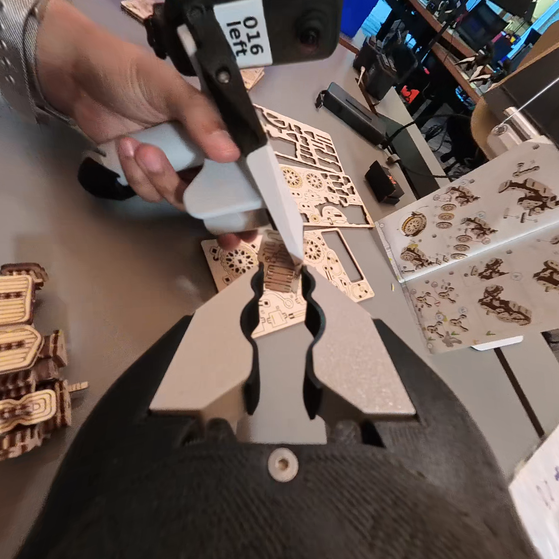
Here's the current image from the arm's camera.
Prompt: What's farther from the viewpoint: the folded instructions at x=493, y=258 or the larger sheet at x=315, y=169?
Response: The larger sheet

Prompt: What's farther from the viewpoint: the worktop at x=118, y=274 or the surface at x=415, y=225?
Response: The surface at x=415, y=225

Prompt: What's farther from the viewpoint: the small wooden plate at x=280, y=271 or the surface at x=190, y=436?
Response: The small wooden plate at x=280, y=271

Prompt: What's farther from the viewpoint: the surface at x=116, y=39 or the surface at x=88, y=488?
Response: The surface at x=116, y=39

Prompt: What's farther from the viewpoint: the surface at x=202, y=224 or the surface at x=238, y=318?
Response: The surface at x=202, y=224

Prompt: How much distance separates the camera from the surface at x=423, y=541? A rough figure will do.
Response: Approx. 4 centimetres

Prompt: distance the small wooden plate at x=280, y=271 and the worktop at x=118, y=274
A rough figure will do.
Response: Approx. 11 centimetres

